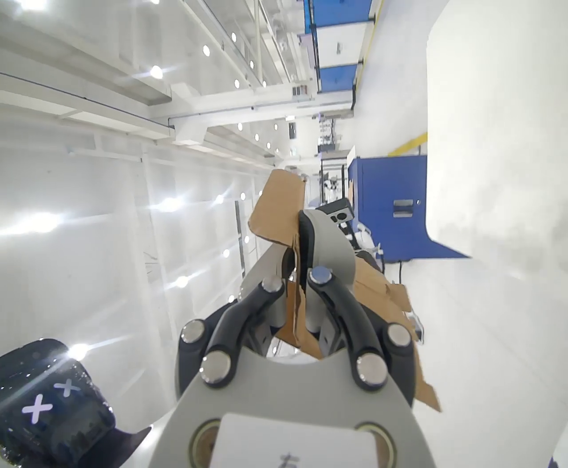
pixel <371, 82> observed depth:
398.9 centimeters.
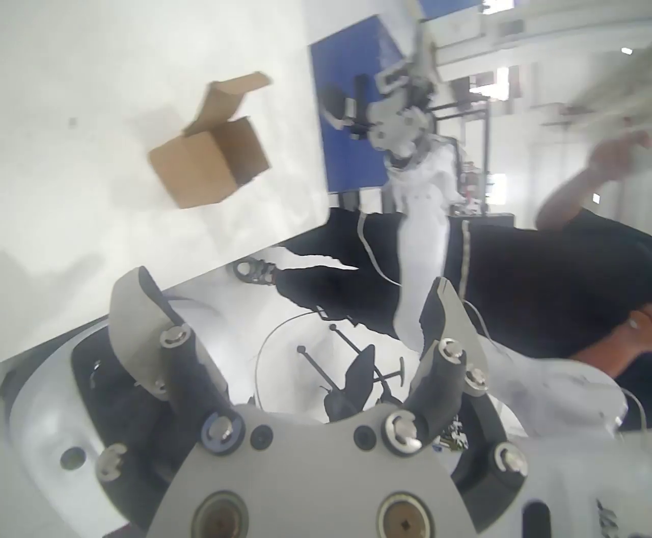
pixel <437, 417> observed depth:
6.3 centimeters.
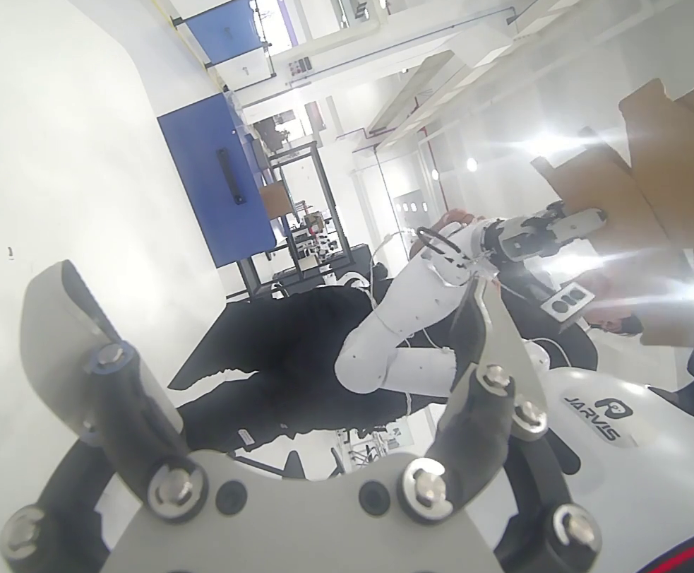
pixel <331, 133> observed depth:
721.2 centimeters.
